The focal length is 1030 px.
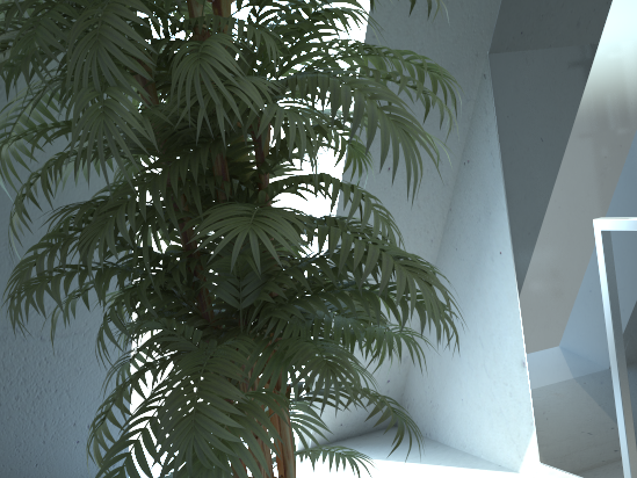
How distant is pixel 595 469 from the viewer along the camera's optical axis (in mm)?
2984

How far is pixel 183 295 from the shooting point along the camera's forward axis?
193cm

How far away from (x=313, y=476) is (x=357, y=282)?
2.14 m

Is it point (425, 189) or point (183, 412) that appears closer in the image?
point (183, 412)

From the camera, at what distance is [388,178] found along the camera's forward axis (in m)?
3.32

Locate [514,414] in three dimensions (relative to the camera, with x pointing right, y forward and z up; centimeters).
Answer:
(64, 335, -58)

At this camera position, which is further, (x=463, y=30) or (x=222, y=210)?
(x=463, y=30)

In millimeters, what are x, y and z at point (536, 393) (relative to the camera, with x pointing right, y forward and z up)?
(686, 3209, -487)

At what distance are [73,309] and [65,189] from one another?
86cm

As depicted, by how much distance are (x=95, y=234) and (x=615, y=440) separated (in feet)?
5.79

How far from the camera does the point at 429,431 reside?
393 cm

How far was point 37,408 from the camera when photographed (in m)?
3.32

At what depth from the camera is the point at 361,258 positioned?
163cm

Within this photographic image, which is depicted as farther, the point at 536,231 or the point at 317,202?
the point at 317,202

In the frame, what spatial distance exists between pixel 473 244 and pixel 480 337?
0.32 m

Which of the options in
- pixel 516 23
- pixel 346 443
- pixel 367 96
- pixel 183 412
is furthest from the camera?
pixel 346 443

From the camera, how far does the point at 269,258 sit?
187 cm

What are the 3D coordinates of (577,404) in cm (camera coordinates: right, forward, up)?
(77, 302, -49)

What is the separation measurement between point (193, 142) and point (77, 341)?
1.53 m

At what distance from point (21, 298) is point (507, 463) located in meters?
2.15

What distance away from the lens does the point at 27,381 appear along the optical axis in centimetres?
323

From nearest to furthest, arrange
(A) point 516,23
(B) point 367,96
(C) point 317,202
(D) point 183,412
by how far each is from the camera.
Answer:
(D) point 183,412 < (B) point 367,96 < (A) point 516,23 < (C) point 317,202

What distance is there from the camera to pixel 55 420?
3.39 m
